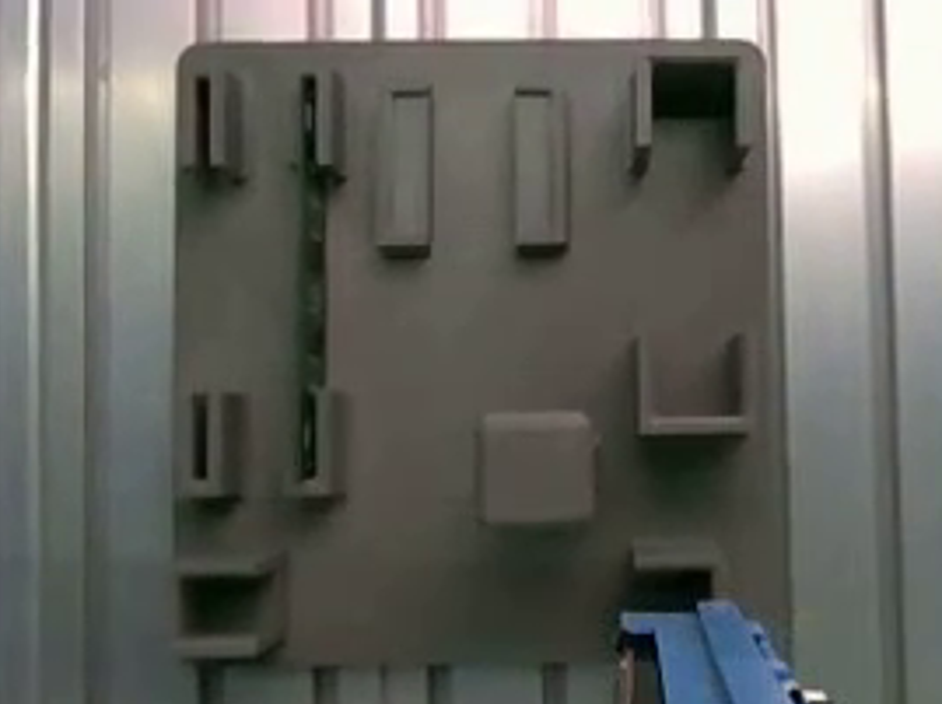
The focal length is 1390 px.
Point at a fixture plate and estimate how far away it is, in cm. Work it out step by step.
Pixel: (485, 359)
Edge pixels: (475, 43), (483, 663)
Size in the image = √((483 - 475)² + (663 - 43)²) = 620 px
Real size ≈ 21.5 cm
Distance from the camera = focal length · real size / size in the image = 1390 · 21.5 / 620 = 48.2 cm
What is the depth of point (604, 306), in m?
0.481
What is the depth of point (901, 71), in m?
0.500
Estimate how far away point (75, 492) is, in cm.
48.2
